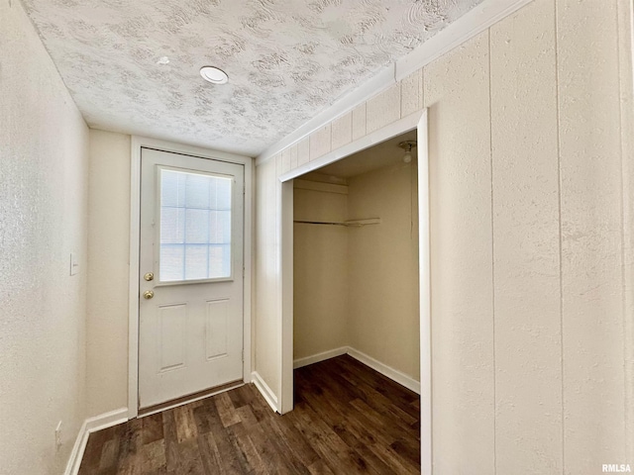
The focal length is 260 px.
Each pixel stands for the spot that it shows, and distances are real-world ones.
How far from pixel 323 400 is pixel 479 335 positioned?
1.86 m

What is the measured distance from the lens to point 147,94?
4.92 ft

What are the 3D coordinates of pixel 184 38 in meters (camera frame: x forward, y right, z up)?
(1.07, -0.54, 0.81)

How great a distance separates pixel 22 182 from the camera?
96 centimetres

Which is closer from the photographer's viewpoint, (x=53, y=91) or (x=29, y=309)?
(x=29, y=309)

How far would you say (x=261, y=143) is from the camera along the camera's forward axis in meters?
2.30

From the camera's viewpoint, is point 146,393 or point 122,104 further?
point 146,393

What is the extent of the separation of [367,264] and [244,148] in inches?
71.4

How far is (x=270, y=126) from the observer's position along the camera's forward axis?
1934 mm

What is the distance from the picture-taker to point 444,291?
3.38ft

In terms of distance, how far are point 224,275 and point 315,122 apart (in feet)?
5.29

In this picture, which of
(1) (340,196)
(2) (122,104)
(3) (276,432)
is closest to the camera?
(2) (122,104)

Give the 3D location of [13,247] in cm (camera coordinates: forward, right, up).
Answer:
(90, -104, -4)

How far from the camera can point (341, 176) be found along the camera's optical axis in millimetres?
3240

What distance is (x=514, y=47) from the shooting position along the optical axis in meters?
0.84

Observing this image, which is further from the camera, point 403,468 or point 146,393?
point 146,393

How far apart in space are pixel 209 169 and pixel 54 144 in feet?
3.95

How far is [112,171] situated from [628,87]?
2.74 metres

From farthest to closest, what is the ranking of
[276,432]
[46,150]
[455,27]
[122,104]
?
[276,432] → [122,104] → [46,150] → [455,27]

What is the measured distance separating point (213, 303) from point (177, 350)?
1.57 feet

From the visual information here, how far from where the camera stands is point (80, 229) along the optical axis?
177cm

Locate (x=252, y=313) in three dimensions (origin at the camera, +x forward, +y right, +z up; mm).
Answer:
(2652, -655, -765)

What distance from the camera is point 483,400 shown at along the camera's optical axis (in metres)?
0.91
